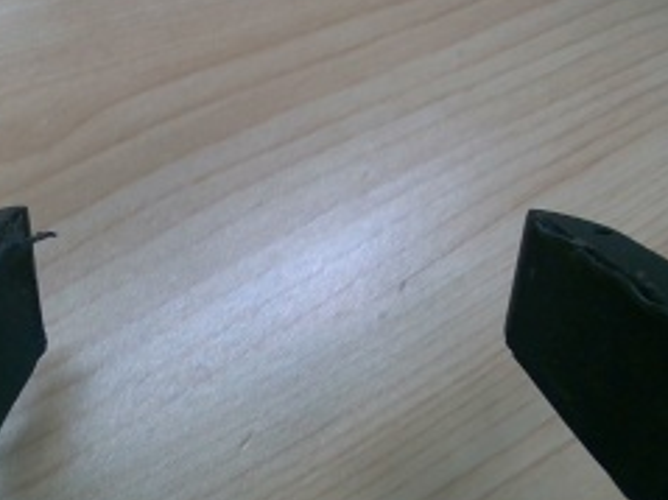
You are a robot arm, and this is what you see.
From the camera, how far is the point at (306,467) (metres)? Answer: Approx. 0.116 metres
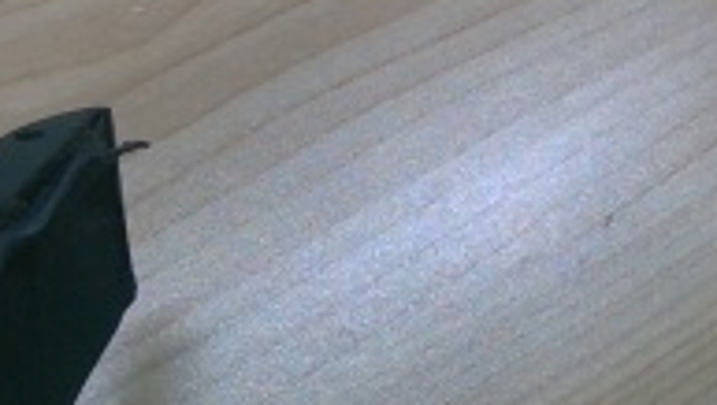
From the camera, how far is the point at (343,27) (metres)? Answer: Approx. 0.152 metres
